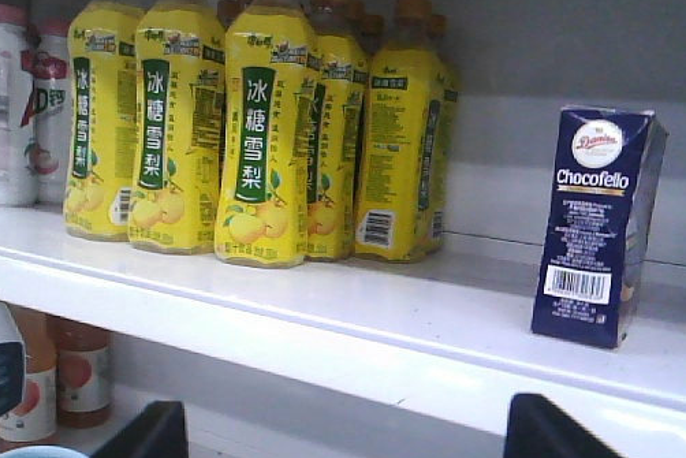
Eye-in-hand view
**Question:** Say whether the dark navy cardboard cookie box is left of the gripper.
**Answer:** no

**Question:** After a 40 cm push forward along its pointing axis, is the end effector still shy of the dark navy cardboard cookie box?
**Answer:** no

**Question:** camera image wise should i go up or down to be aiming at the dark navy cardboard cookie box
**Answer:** up

